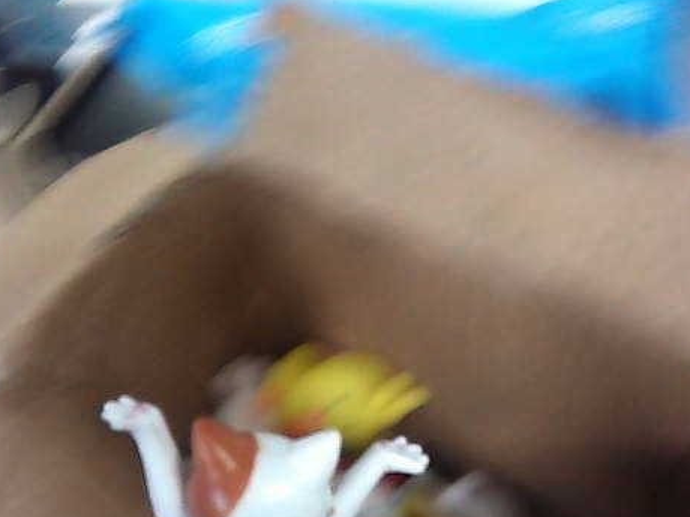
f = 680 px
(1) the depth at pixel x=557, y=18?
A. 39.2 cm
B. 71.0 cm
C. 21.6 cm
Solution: C
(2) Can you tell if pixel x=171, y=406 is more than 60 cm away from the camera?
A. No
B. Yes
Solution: A
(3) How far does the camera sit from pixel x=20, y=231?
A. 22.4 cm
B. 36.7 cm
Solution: A
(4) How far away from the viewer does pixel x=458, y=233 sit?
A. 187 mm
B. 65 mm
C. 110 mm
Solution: A
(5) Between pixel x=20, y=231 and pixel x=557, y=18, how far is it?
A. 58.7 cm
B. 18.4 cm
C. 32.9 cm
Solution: B
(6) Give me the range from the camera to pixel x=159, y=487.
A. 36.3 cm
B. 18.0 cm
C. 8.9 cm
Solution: C
